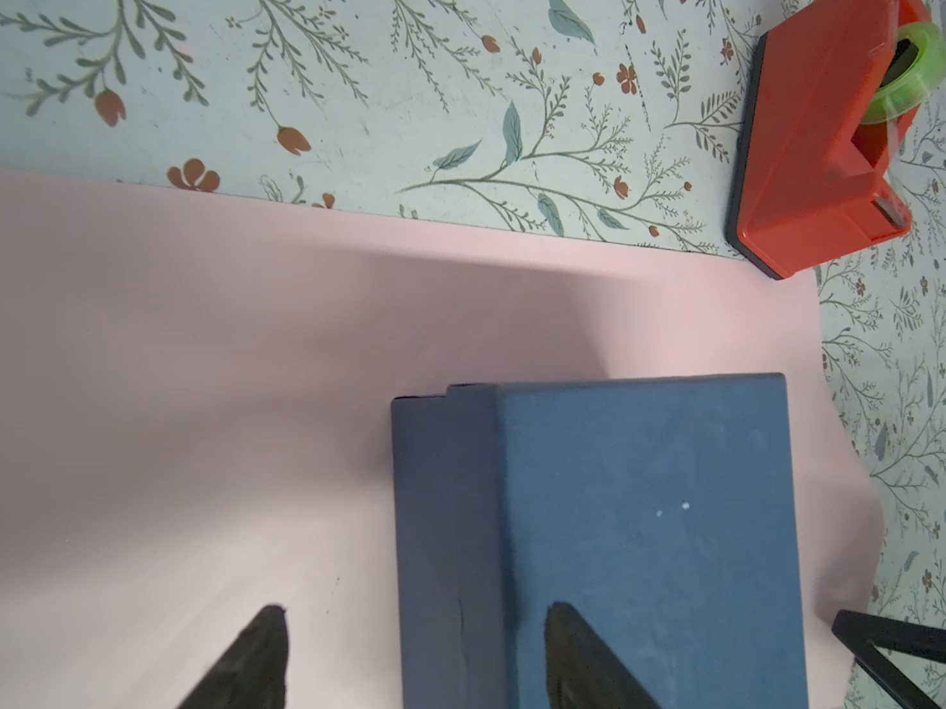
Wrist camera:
Prompt: If the image gets a direction arrow showing which way the red tape dispenser must move to reach the gripper, does it point right or left?
Response: Left

Prompt: If the image centre were the origin and the x-axis pointed left, would the red tape dispenser's x value be negative or positive?
Response: Negative

